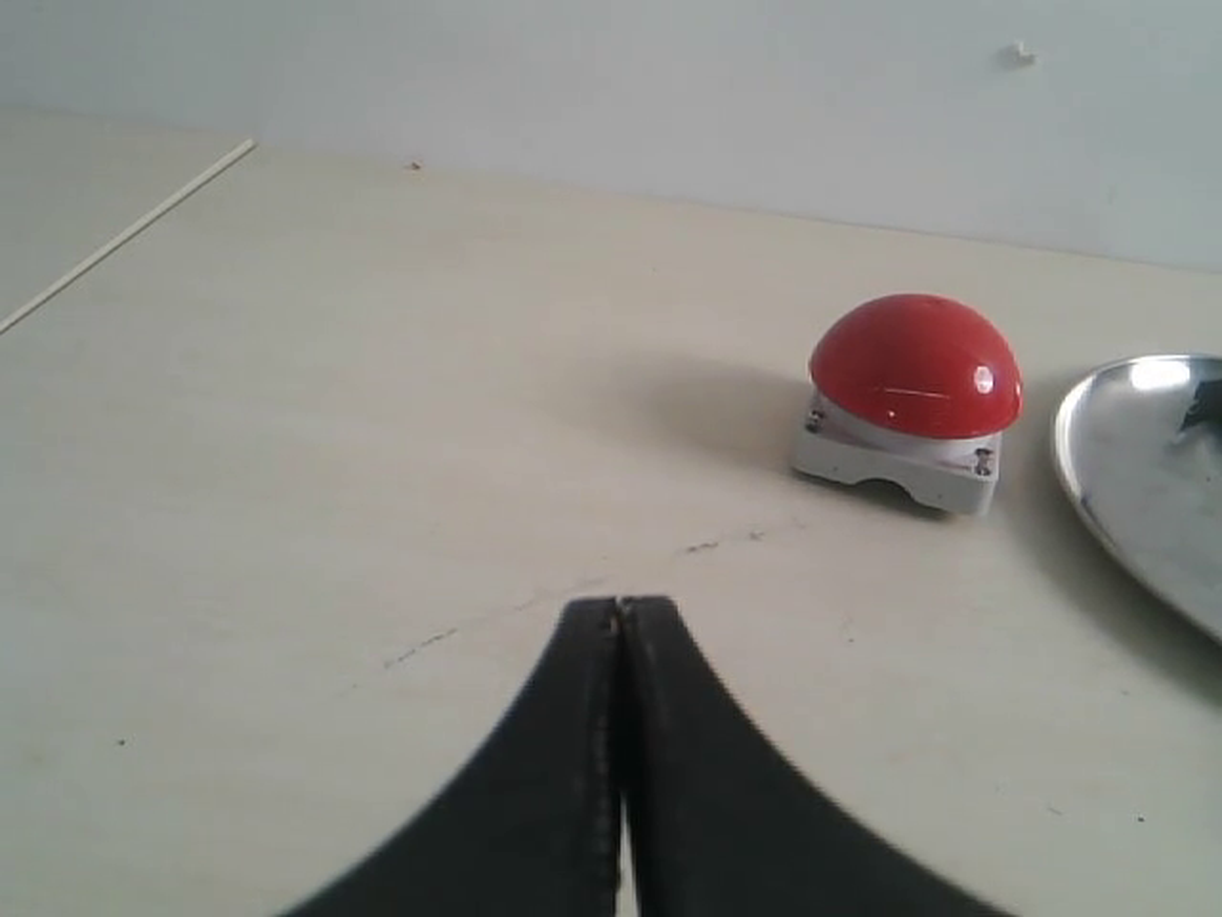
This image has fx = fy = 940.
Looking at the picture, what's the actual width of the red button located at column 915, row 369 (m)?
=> 0.088 m
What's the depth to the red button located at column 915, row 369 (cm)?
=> 39.8 cm
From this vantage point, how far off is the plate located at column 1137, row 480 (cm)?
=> 44.2 cm
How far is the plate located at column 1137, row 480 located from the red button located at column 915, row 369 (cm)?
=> 13.4 cm
